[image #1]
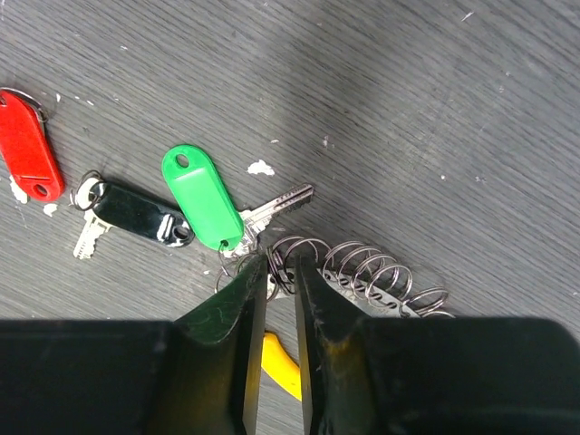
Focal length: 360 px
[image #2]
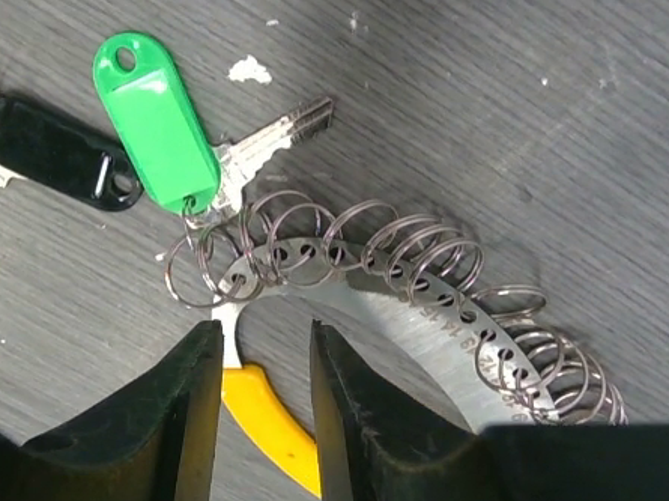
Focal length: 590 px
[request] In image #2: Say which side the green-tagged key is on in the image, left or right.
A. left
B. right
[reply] A. left
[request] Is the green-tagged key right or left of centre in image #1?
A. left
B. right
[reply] A. left
